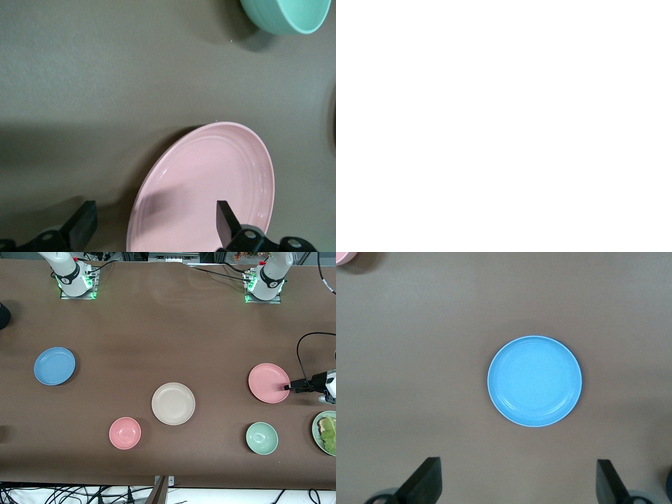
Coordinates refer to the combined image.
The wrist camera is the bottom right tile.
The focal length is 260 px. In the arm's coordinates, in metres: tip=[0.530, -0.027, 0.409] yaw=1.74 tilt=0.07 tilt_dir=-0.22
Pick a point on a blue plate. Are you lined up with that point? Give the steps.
Blue plate: at (533, 380)
Spot straight below the gripper: (536, 363)
Gap right in the picture: about -0.006 m
Gap up in the picture: about -0.037 m
Picture right, in the arm's axes = (cos(yaw), sin(yaw)) = (cos(1.74), sin(1.74)) = (-0.168, 0.986)
Picture up, in the arm's axes = (-sin(yaw), cos(yaw)) = (-0.986, -0.168)
Move = gap right * picture right + gap up * picture up = -0.006 * (-0.168, 0.986) + (-0.037) * (-0.986, -0.168) = (0.037, 0.000) m
Target = tip + move = (0.530, -0.027) + (0.037, 0.000) = (0.567, -0.027) m
Length of the move = sqrt(0.037^2 + 0.000^2) = 0.037 m
Lined up (within 0.02 m)? 0.037 >= 0.02, so no
